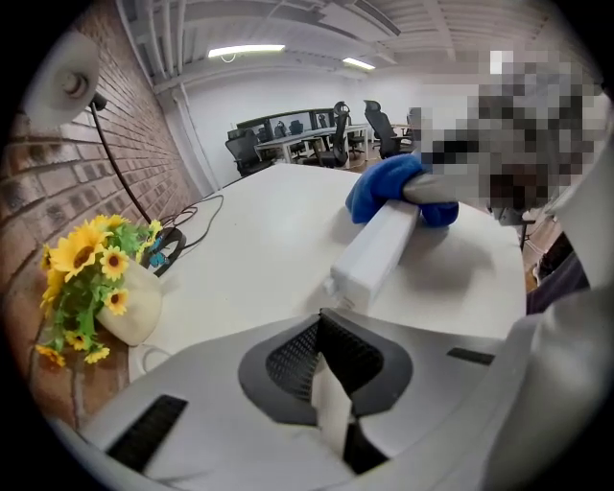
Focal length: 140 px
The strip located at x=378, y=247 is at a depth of 4.0 in.
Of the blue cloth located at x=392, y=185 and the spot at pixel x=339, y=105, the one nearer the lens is the blue cloth located at x=392, y=185.
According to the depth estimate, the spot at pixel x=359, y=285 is 3.7 in from the camera.
